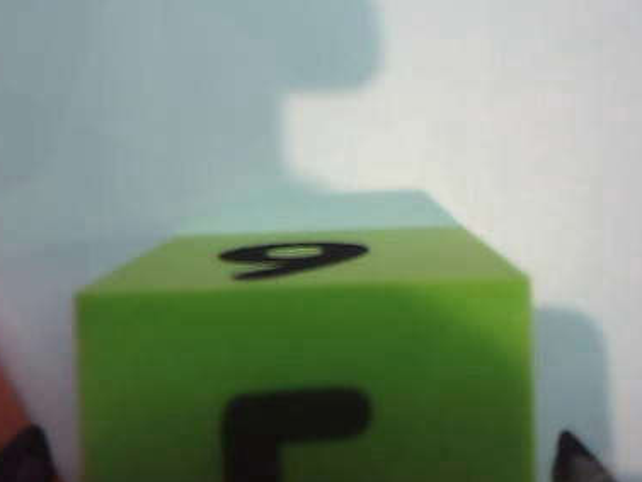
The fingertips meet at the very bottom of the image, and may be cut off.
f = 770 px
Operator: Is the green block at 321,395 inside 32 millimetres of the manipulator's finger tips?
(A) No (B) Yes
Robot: B
